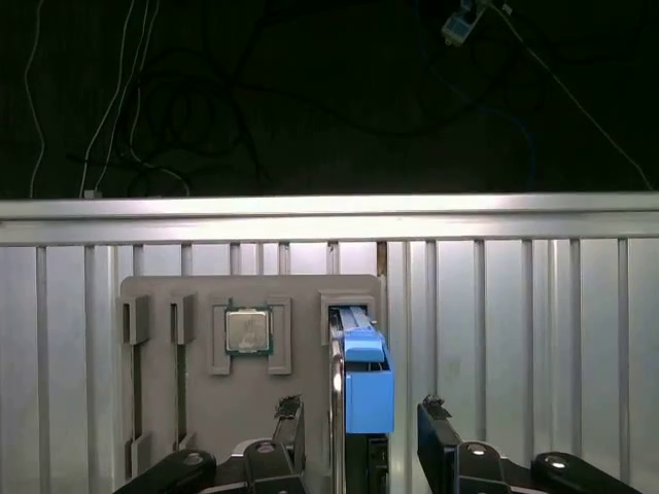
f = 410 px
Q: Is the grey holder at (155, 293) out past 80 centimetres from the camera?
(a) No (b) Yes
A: (a) No
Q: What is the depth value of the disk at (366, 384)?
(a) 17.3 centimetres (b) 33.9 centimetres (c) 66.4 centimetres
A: (a) 17.3 centimetres
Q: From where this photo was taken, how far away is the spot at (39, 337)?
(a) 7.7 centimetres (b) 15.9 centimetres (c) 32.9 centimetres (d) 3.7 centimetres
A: (c) 32.9 centimetres
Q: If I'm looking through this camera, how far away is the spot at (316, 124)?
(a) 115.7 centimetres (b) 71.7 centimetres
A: (a) 115.7 centimetres
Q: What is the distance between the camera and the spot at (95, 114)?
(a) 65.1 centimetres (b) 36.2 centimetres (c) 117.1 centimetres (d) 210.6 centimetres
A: (c) 117.1 centimetres
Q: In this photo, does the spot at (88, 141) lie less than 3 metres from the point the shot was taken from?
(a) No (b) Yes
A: (b) Yes
